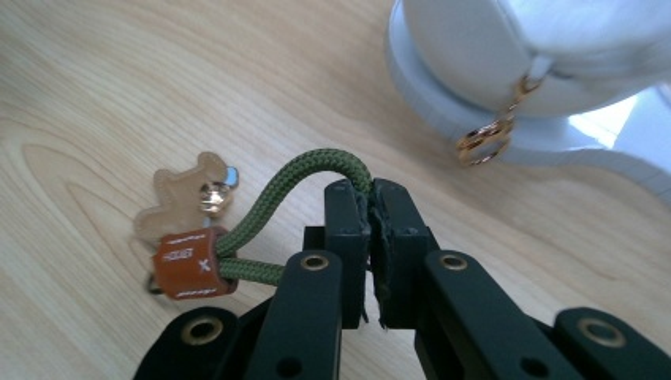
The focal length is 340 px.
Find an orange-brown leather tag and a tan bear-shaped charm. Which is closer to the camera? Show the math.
Orange-brown leather tag: at (187, 279), depth ~ 14.4 cm
Tan bear-shaped charm: at (193, 193), depth ~ 18.0 cm
Compare the depths: 14.4 < 18.0
Closer to the camera: orange-brown leather tag
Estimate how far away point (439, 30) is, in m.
0.15
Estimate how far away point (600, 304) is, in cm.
16.4
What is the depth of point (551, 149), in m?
0.18
